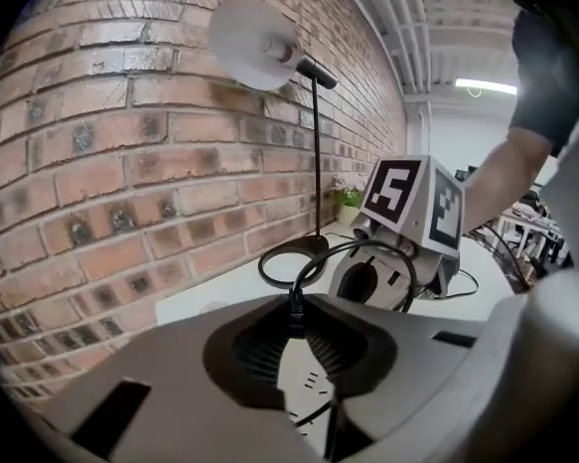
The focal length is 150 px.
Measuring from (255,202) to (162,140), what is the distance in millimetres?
208

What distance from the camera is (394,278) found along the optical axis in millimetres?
108

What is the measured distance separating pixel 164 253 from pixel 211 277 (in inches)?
4.13

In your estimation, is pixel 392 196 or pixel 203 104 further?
pixel 203 104

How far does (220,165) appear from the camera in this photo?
24.1cm

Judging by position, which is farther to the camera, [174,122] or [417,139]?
[417,139]

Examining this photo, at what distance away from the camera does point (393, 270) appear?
112mm

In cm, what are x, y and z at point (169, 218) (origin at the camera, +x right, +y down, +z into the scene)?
(-19.5, -1.9, 20.6)

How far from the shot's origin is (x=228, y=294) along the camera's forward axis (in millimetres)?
252

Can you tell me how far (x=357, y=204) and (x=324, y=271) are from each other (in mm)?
313

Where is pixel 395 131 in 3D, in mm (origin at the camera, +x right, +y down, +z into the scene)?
(1216, -1123, 1268)

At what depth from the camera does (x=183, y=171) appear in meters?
0.200

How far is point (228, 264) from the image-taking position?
31.1cm

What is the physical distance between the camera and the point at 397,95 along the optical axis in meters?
1.268

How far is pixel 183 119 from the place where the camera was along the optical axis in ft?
0.560

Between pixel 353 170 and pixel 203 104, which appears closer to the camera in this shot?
pixel 203 104

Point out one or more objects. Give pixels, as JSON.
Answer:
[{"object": "strip light", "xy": [485, 85]}, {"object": "white beamed ceiling", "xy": [440, 39]}]

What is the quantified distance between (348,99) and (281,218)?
0.577 metres
